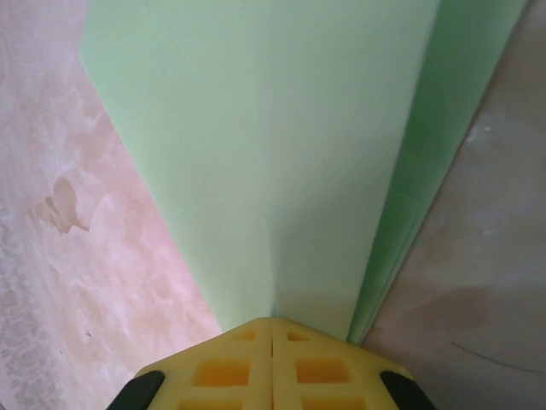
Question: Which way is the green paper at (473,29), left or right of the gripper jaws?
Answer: Right

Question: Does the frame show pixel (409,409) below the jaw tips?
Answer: Yes

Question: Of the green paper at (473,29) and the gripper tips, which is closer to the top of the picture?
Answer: The green paper at (473,29)

